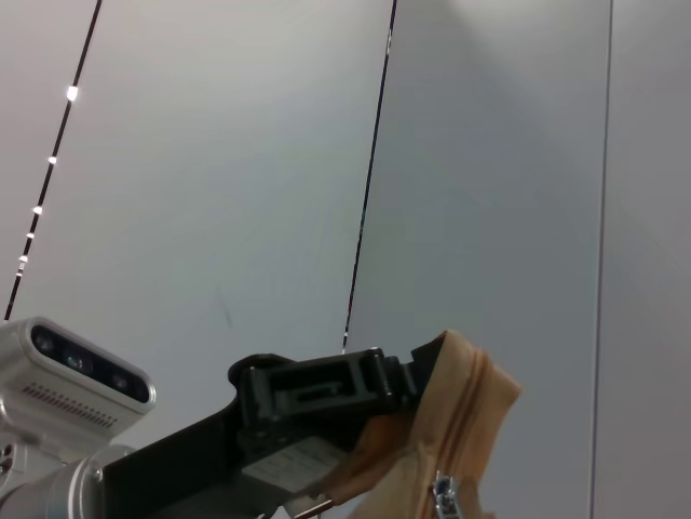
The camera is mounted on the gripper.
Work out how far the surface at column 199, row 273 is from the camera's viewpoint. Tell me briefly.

Along the camera's viewing axis, the surface at column 199, row 273 is 81.6cm out.

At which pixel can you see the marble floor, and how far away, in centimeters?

I can't tell, because I don't see any marble floor.

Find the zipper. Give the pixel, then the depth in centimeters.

column 454, row 443, 19.1cm

